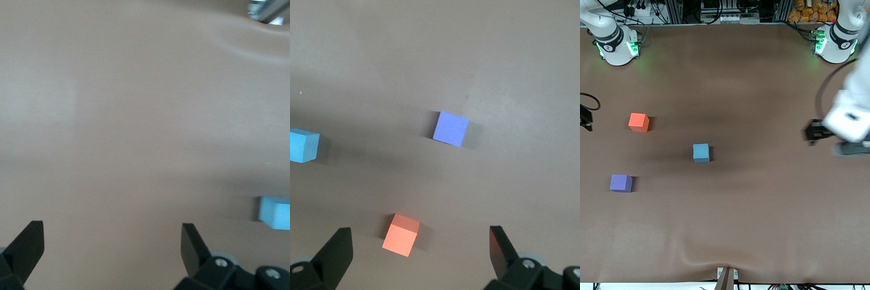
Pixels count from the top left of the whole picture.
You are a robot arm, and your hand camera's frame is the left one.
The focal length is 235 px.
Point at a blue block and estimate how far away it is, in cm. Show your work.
Pixel: (280, 212)
Edges: (278, 229), (282, 198)
Size in pixels = √((282 - 278)² + (229 - 198)²) = 31 px
Actual size ≈ 7.3 cm
Depth = focal length × actual size / size in pixels = 235 × 7.3 / 31 = 55.3 cm
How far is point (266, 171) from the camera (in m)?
0.57
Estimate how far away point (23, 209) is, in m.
0.59
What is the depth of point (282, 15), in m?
0.54
